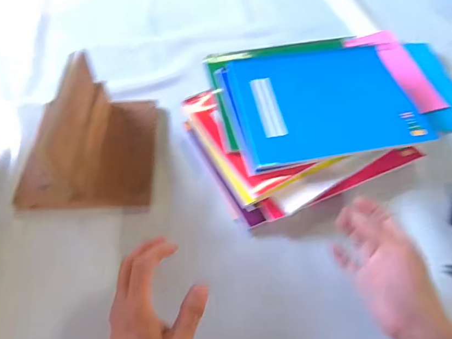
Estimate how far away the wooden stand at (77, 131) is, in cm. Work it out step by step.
Opposite edges: (82, 51), (82, 208)
Real span ≈ 23.1 cm
Span in pixels = 208 − 51 = 157 px
Focal length ≈ 370 px
Depth = focal length × real span / span in pixels = 370 × 23.1 / 157 = 54.4 cm
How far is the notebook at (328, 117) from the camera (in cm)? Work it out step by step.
Opposite edges: (241, 149), (426, 117)
Real span ≈ 28.4 cm
Span in pixels = √((426 − 241)² + (149 − 117)²) = 188 px
Depth = focal length × real span / span in pixels = 370 × 28.4 / 188 = 55.9 cm
